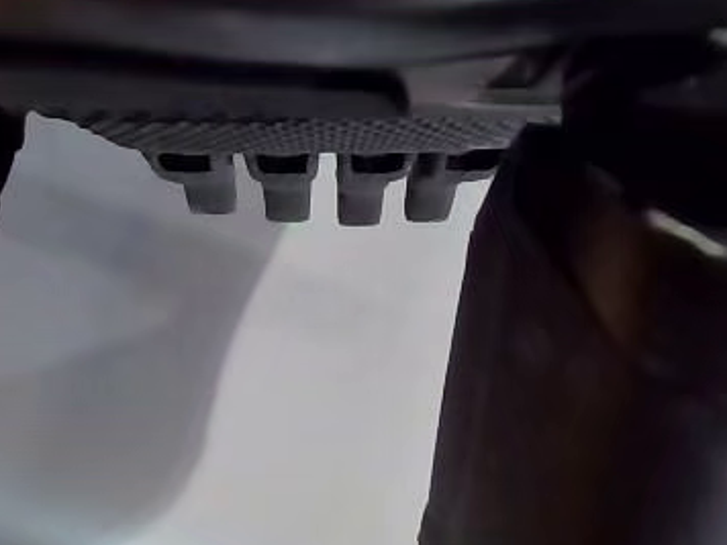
Prompt: Along the viewing direction, how far away is point (348, 317)?
A) 29.0 cm
B) 118.2 cm
C) 238.6 cm
D) 58.5 cm
Response: D

Prompt: What is the Euclidean distance between point (213, 299) and point (266, 476)?
A) 29.4 cm
B) 17.2 cm
Response: B

Prompt: camera to point (452, 384) distance pls
A) 3.5 cm
B) 7.2 cm
C) 14.9 cm
D) 1.7 cm
Response: B

Prompt: Report the depth value at point (213, 299).
A) 111.3 cm
B) 28.0 cm
C) 55.9 cm
D) 14.1 cm
Response: C

Prompt: Tell me how far into the scene point (186, 327) sits, measured from the camera.
A) 55.3 cm
B) 102.9 cm
C) 355.9 cm
D) 191.3 cm
Response: A

Prompt: how about point (156, 266), is it farther than 100 cm from the camera
A) Yes
B) No
Response: B

Prompt: distance point (156, 266) and point (68, 392)
A) 13.5 cm
B) 7.5 cm
Response: A

